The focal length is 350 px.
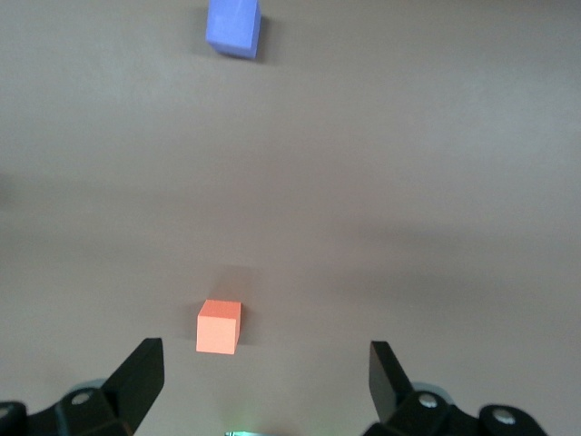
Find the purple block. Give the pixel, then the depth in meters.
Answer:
[233, 26], 0.456 meters

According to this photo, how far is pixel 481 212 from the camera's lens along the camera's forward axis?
0.567 metres

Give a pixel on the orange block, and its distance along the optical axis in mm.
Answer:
(219, 325), 548 mm

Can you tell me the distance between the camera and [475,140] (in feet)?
1.776

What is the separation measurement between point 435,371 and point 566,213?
348 millimetres

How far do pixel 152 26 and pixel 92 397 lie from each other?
1.753ft

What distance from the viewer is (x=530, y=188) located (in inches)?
22.02

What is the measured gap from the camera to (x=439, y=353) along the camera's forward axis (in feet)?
2.051

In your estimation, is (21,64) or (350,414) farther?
(350,414)

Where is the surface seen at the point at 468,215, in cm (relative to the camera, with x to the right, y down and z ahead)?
(28.6, -0.6, 56.9)

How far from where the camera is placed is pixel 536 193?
0.561 m

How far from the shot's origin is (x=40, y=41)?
19.78 inches

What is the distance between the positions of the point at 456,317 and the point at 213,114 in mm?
527

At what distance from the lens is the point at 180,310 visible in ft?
1.977

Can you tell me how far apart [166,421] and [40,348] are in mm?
262

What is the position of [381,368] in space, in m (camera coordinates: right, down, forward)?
(0.032, 0.054, 0.127)

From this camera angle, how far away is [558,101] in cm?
52.9

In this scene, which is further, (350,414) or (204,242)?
(350,414)

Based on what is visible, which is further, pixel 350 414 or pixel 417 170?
pixel 350 414
